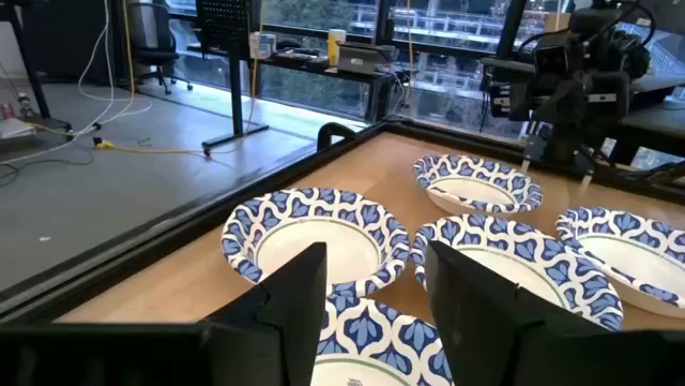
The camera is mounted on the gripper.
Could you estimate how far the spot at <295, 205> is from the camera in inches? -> 16.4 in
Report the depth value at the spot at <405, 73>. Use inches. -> 86.8 in
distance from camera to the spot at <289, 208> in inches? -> 16.4 in
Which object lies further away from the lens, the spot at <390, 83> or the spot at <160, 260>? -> the spot at <390, 83>
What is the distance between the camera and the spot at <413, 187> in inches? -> 21.8 in
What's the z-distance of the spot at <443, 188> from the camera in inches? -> 21.1 in
